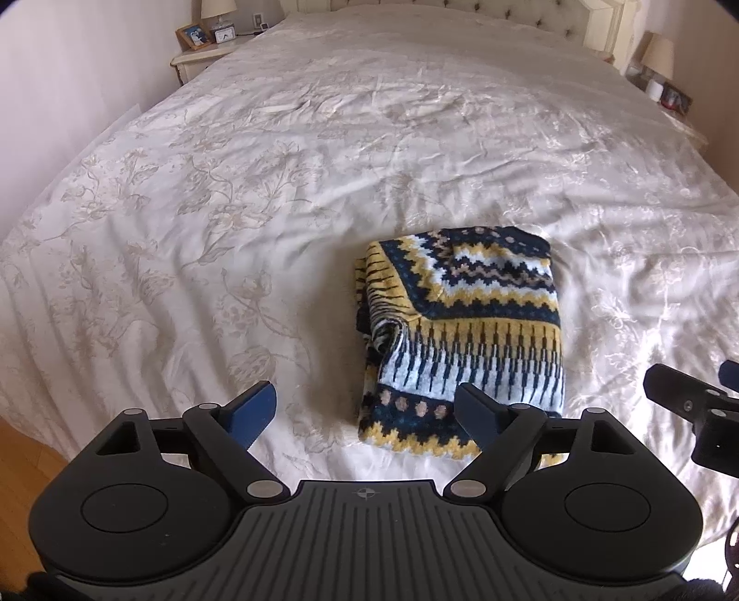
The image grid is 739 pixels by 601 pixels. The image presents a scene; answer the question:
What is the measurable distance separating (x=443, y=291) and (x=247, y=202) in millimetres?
303

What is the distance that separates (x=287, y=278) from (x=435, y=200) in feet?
0.76

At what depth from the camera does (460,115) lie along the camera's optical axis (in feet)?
1.97

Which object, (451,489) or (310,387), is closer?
(451,489)

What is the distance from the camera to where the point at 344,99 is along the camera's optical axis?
641 mm

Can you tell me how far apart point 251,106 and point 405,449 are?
72.7 centimetres

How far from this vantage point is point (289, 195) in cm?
46.2

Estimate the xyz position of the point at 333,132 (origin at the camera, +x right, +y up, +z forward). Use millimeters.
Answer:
(-57, 307, 548)

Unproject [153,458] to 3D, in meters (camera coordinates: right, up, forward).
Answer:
(-0.049, -0.035, 0.063)

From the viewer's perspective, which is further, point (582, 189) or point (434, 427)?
point (582, 189)

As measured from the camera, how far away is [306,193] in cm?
46.4

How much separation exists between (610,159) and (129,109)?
74.10 inches

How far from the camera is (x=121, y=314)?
0.34 m

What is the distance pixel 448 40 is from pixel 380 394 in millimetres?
1285

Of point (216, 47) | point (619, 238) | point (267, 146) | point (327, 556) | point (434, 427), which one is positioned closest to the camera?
point (327, 556)

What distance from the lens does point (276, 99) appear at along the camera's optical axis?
647mm

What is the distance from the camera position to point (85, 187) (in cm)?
46.8

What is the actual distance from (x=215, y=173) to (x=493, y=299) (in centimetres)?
45.5

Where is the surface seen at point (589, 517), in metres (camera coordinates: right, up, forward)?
(0.042, -0.039, 0.045)

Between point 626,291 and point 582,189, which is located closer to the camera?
point 626,291

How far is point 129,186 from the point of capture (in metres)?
0.48

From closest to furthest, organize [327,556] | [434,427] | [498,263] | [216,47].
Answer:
[327,556], [434,427], [498,263], [216,47]

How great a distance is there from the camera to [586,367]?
0.31 meters
